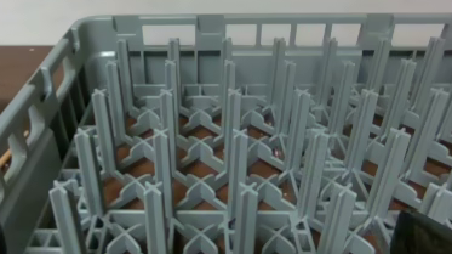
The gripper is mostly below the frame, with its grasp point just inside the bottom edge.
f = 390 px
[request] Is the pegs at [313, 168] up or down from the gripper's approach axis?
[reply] The gripper should go down.
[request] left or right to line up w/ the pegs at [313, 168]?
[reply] Looks like right.
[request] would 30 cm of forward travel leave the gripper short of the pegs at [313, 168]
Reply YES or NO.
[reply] NO
